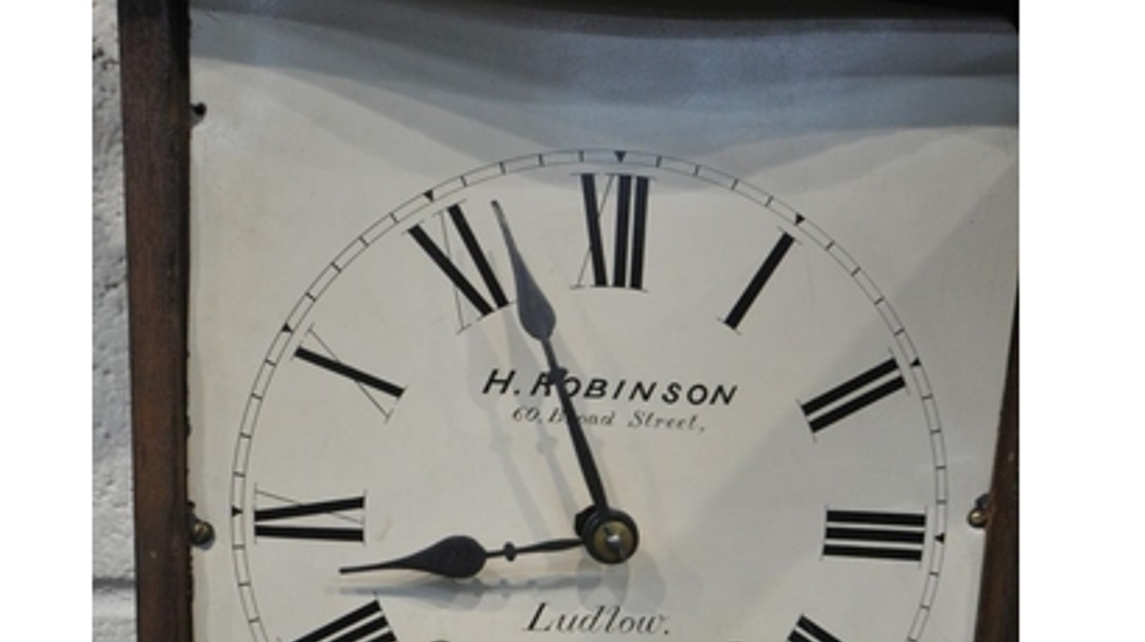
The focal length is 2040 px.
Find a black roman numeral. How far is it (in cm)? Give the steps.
Location: (453, 269)
Opposite edges: (439, 216), (492, 311)
Size in the image = √((492 − 439)² + (311 − 216)²) = 109 px
Actual size ≈ 3.3 cm
Distance from the camera = focal length × actual size / size in the image = 2040 × 3.3 / 109 = 61.8 cm
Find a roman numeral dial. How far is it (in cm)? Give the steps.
Location: (562, 623)
Opposite edges: (194, 556), (981, 489)
Size in the image = √((981 − 194)² + (556 − 489)²) = 790 px
Actual size ≈ 24.2 cm
Distance from the camera = focal length × actual size / size in the image = 2040 × 24.2 / 790 = 62.5 cm
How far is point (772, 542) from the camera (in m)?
0.635
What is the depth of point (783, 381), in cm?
62.9
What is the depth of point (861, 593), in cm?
64.0
